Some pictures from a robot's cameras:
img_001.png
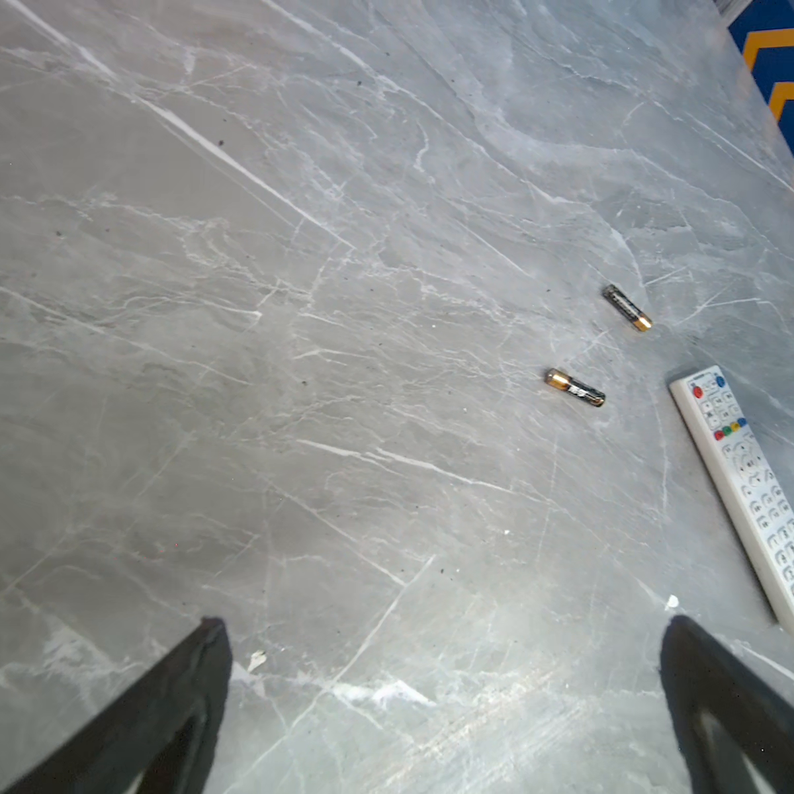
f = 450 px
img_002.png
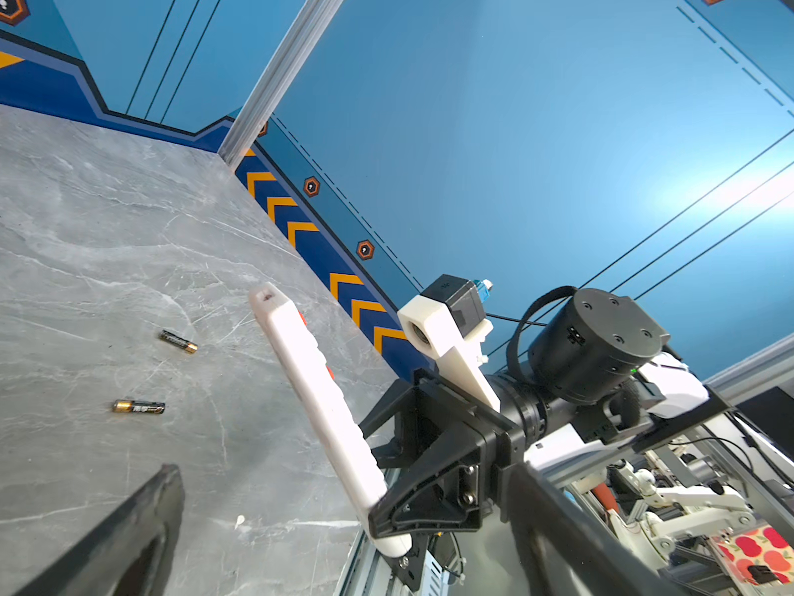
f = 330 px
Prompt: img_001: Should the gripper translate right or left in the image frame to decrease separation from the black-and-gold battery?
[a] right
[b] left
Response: [a] right

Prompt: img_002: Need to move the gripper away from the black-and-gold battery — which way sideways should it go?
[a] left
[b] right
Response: [b] right

